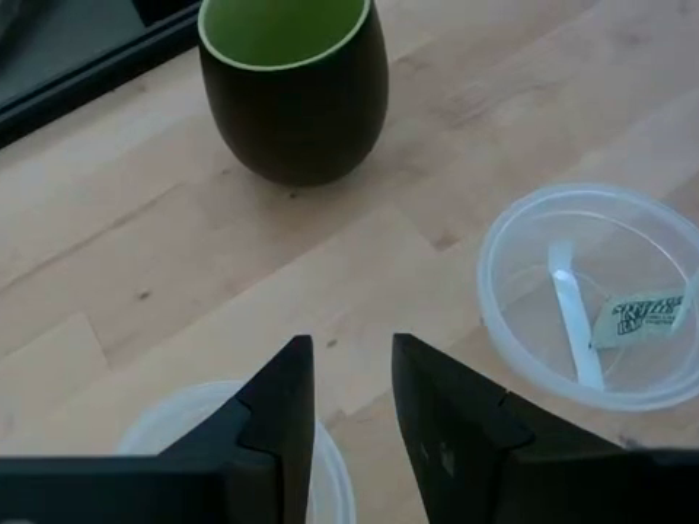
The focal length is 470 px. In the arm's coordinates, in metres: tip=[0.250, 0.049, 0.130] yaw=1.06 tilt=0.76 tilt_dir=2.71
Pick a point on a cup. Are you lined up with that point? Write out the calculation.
Cup: pixel (299, 117)
Going straight down, the gripper lands at: (347, 417)
Offset right in the image ~ -0.019 m
Offset up in the image ~ 0.133 m
Image right, in the arm's axes = (cos(yaw), sin(yaw)) = (cos(1.06), sin(1.06)) = (0.489, 0.872)
Image up, in the arm's axes = (-sin(yaw), cos(yaw)) = (-0.872, 0.489)
Move = offset right * image right + offset up * image up = -0.019 * (0.489, 0.872) + 0.133 * (-0.872, 0.489) = (-0.125, 0.048) m
Target = tip + move = (0.250, 0.049) + (-0.125, 0.048) = (0.125, 0.097) m
Length of the move = sqrt((-0.125)**2 + 0.048**2) = 0.134 m
Lined up (within 0.02 m)? 0.134 >= 0.02, so no
